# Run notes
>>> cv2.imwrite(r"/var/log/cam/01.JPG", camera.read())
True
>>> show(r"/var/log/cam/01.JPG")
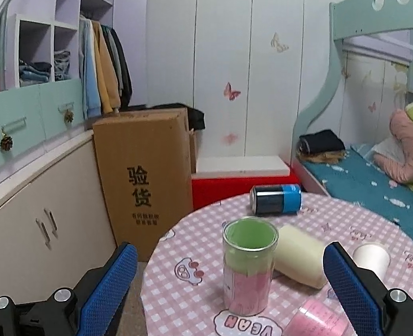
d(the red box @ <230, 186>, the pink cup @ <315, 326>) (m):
1.34
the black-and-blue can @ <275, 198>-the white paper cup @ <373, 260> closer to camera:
white paper cup
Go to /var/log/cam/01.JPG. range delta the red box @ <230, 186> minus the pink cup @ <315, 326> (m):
1.34
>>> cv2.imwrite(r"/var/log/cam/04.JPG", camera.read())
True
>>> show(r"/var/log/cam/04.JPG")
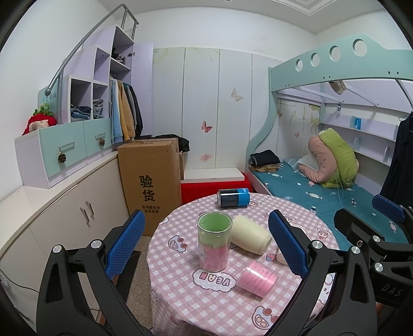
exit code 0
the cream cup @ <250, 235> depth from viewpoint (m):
0.35
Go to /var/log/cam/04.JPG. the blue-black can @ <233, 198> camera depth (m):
0.55
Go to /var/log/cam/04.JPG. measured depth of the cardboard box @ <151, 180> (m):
1.15
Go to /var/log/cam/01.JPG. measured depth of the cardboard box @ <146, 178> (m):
1.18
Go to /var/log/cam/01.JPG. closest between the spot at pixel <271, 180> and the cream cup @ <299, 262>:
cream cup @ <299, 262>
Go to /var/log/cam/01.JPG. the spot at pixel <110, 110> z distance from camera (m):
1.24
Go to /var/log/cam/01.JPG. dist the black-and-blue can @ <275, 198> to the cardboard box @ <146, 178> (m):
0.79
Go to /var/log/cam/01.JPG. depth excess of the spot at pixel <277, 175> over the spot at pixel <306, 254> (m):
1.23
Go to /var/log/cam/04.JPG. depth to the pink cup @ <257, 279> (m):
0.23
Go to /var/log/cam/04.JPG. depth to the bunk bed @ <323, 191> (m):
1.19
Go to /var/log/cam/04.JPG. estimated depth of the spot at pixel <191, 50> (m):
1.47
